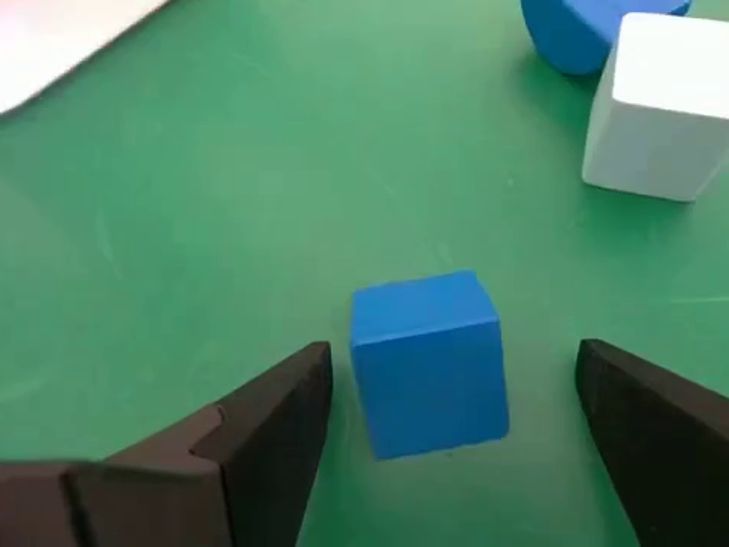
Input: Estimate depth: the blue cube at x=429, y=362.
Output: 8.7 centimetres
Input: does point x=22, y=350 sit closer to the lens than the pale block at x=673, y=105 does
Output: no
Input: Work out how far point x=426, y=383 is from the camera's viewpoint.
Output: 8.9 centimetres
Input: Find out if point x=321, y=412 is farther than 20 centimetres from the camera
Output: no
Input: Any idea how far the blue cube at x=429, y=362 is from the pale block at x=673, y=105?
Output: 7.3 centimetres
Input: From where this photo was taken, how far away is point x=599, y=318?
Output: 10.8 centimetres
